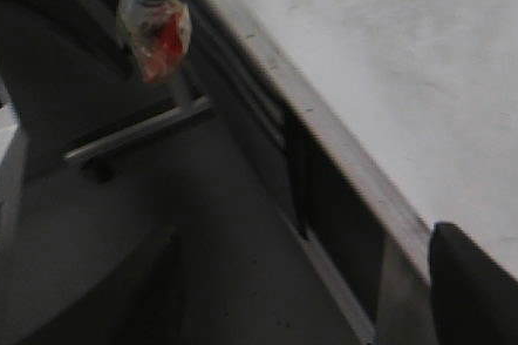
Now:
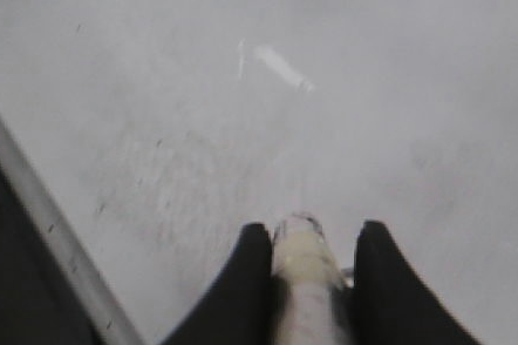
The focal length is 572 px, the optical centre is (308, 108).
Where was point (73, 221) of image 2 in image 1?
[268, 25]
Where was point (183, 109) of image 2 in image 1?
out of view
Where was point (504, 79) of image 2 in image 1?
out of view
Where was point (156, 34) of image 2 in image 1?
out of view
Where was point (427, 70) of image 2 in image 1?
out of view
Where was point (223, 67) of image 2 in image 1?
out of view
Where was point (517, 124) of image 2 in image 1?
out of view
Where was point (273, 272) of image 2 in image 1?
on the gripper
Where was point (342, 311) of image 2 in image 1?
on the gripper
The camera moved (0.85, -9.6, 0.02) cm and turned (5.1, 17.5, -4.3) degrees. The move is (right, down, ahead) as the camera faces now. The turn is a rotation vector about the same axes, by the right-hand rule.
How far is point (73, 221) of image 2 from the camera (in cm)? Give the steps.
Match in image 1: (268, 25)
Lens distortion: small
Corrected for the turn = (268, 25) rotated by (-5.1, -17.5, 4.3) degrees = (89, 63)
Parallax in y = 63 - 221 = -158 px
Pixels from centre = 63 - 108 = -45 px
Depth = (focal length * move down - pixels from centre * move ahead) / parallax = (572 * (-9.6) - (-45) * 0.02) / (-158) = (-5491.2 - (-0.9)) / (-158) = -5490.3 / (-158) = 34.7 cm
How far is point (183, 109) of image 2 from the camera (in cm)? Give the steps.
Match in image 1: out of view, so can't triangulate
Estimated depth: about 33.6 cm
